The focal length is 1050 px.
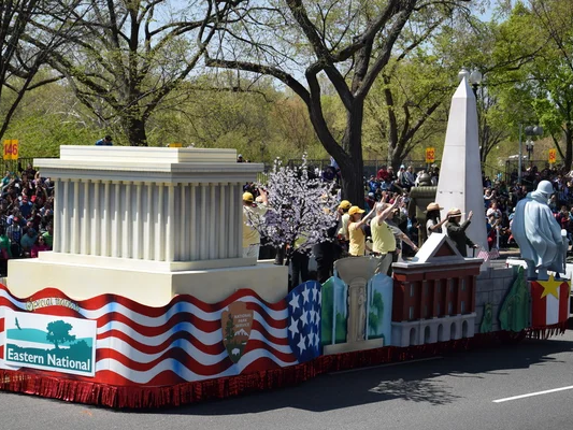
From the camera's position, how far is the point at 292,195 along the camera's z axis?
575 inches

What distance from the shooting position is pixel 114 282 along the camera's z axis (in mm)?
11201

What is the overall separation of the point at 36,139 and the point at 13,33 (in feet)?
59.0

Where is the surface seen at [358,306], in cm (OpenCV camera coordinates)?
(88, 113, 1290)

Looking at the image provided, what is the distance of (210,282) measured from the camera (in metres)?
11.2

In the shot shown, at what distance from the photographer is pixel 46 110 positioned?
49905mm

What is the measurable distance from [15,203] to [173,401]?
16.2 meters

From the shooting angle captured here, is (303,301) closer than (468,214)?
Yes

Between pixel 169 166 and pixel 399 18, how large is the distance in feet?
60.3

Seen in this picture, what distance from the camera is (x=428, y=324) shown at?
1375 cm

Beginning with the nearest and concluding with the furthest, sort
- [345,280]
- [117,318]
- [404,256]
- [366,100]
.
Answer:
[117,318], [345,280], [404,256], [366,100]

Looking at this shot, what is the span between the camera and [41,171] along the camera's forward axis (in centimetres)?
1189

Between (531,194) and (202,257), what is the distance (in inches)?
246

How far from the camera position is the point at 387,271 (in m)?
15.1

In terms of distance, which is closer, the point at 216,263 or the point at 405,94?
the point at 216,263

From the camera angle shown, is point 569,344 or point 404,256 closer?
point 569,344

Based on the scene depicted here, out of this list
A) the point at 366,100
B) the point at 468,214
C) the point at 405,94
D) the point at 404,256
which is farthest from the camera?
the point at 366,100

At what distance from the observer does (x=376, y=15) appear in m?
30.5

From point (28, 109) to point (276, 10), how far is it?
44967 mm

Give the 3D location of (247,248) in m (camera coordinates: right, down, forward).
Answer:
(-0.57, 0.50, 15.48)

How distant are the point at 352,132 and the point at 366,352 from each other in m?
16.0

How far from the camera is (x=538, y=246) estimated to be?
15685 mm

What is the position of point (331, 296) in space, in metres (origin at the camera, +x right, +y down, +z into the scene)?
(0.54, 0.97, 12.57)
